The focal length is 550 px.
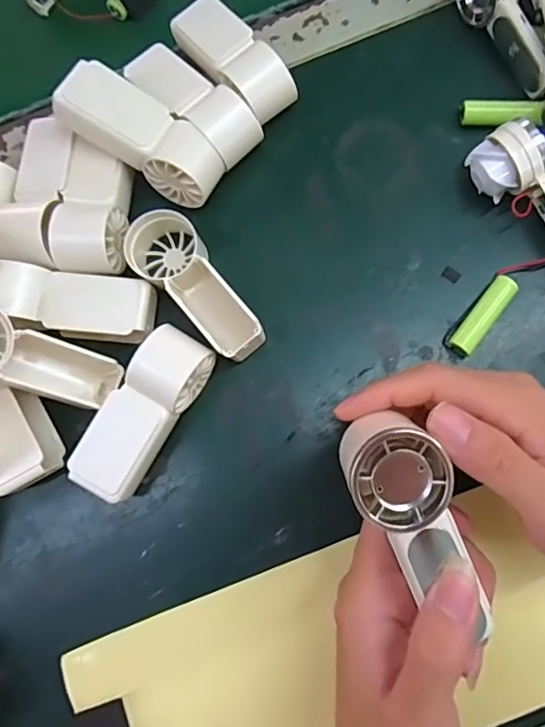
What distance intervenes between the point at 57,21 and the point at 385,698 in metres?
0.45

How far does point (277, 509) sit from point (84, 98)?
246mm

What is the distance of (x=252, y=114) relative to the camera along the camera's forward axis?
31.0cm

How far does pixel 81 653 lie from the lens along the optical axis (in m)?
0.31

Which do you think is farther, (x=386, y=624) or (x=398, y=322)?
(x=398, y=322)

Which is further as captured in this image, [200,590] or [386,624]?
[200,590]

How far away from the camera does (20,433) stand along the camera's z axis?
0.30m

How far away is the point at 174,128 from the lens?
1.006 feet

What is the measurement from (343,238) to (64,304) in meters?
0.17

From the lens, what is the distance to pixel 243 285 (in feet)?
1.08

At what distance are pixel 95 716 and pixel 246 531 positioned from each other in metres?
0.11

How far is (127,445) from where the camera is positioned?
0.978ft

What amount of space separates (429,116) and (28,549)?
1.133ft

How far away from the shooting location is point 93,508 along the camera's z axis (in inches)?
12.68

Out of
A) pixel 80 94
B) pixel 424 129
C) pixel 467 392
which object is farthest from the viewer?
pixel 424 129

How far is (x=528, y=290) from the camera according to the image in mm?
305

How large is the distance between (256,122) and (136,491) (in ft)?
0.73

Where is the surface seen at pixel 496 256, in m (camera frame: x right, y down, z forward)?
(0.134, -0.064, 0.311)

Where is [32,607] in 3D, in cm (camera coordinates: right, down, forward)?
(-12.6, 12.8, 31.8)

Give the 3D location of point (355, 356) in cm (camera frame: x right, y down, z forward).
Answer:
(4.9, -0.5, 31.6)

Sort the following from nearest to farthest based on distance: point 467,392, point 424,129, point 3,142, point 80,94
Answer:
point 467,392 → point 80,94 → point 424,129 → point 3,142

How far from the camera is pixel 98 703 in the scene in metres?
0.30

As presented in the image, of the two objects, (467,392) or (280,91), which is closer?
(467,392)
